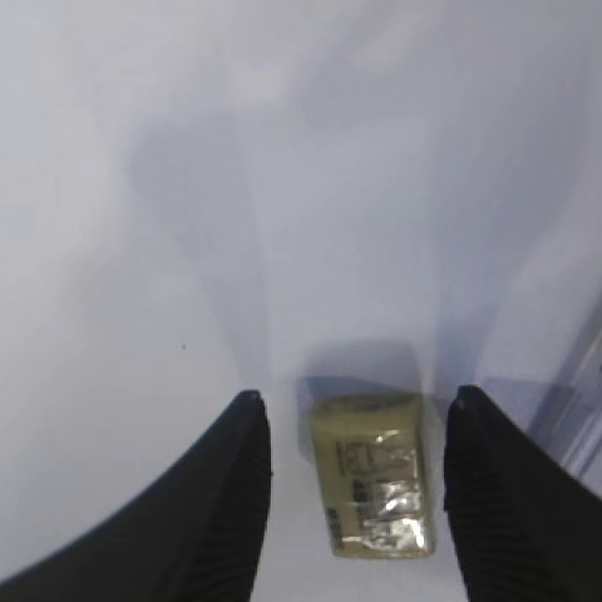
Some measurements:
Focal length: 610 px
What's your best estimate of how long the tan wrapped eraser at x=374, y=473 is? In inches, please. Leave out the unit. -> 1.3
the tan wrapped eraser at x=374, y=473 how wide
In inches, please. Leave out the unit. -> 0.9
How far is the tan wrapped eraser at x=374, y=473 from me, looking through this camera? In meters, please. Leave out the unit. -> 0.123
